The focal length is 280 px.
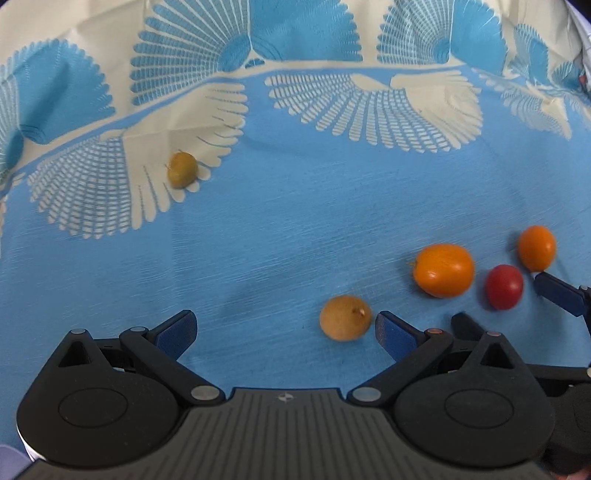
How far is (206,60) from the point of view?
0.769ft

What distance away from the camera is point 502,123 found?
0.223 m

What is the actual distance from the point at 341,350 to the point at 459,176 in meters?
0.170

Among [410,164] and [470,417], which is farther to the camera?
[410,164]

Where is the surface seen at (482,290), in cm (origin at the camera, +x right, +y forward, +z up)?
(13.0, 14.9, -2.9)

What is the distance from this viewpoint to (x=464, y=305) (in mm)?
146

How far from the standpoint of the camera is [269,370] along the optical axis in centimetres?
14.0

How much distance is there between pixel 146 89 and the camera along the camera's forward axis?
0.744 ft

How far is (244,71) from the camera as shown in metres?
0.248

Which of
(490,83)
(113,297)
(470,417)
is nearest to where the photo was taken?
(470,417)

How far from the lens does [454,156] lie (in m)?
0.203

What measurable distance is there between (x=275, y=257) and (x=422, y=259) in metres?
0.090

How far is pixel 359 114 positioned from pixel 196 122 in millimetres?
153

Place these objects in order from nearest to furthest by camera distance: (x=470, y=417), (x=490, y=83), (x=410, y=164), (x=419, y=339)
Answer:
(x=470, y=417), (x=419, y=339), (x=410, y=164), (x=490, y=83)

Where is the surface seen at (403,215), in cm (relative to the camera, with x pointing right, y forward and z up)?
(8.0, 18.0, 2.2)

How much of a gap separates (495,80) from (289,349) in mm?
452

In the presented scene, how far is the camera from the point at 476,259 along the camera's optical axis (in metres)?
0.159

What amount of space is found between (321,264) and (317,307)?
0.088 ft

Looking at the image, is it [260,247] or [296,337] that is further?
[260,247]

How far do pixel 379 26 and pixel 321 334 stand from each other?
344mm

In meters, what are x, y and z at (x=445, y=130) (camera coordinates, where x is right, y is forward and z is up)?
(0.152, 0.218, 0.114)

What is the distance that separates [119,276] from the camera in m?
0.172
